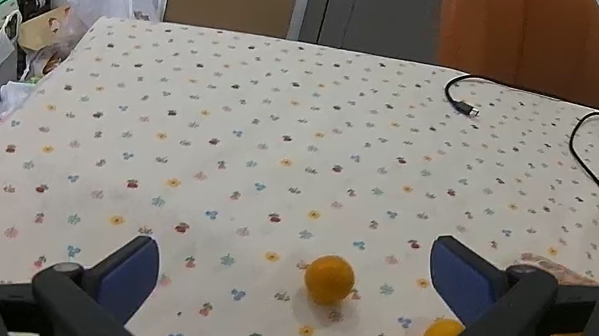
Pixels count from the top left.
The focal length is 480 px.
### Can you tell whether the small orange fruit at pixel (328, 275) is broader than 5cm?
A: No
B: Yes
A

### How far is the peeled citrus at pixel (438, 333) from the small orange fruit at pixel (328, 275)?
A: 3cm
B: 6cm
B

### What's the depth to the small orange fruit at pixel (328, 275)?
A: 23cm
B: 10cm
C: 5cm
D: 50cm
A

